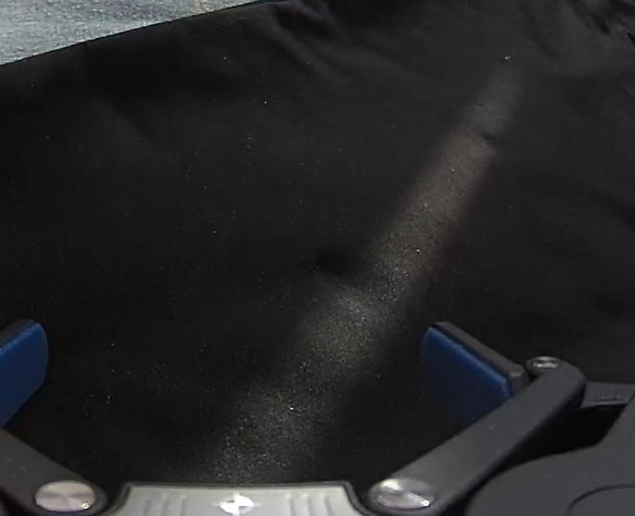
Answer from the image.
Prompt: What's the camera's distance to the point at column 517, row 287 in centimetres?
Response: 20.7 cm

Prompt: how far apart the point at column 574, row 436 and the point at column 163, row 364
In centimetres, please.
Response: 10.5 cm

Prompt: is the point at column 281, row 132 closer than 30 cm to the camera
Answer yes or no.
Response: Yes

